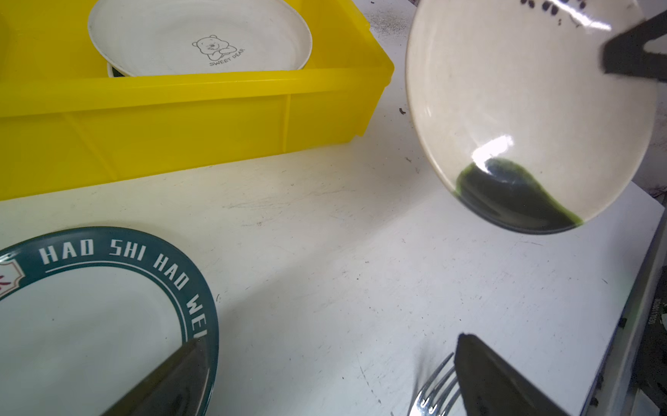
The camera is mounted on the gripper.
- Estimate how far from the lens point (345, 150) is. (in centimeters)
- 31.3 centimeters
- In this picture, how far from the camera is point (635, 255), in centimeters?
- 34.3 centimeters
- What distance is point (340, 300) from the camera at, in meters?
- 0.225 meters
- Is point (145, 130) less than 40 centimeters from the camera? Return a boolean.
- true
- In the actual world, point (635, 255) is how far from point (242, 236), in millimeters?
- 499 millimeters
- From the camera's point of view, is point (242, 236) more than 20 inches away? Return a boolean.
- false
